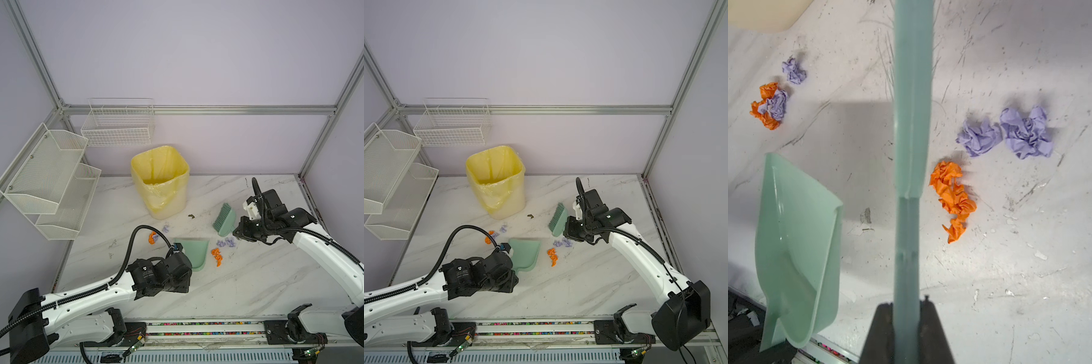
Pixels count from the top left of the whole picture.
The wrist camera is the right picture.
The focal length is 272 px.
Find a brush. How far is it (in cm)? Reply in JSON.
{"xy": [912, 95], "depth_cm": 7.4}
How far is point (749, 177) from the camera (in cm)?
45.6
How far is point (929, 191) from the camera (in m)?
0.290
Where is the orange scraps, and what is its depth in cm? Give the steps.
Position in the image: (952, 195)
Edge pixels: (942, 161), (965, 231)
Span in the image = √((965 - 942)² + (231 - 161)²) = 74 px
Real span ≈ 6.9 cm
Distance = focal length × real span / span in the image = 272 × 6.9 / 74 = 25.4 cm
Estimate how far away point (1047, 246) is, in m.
0.237
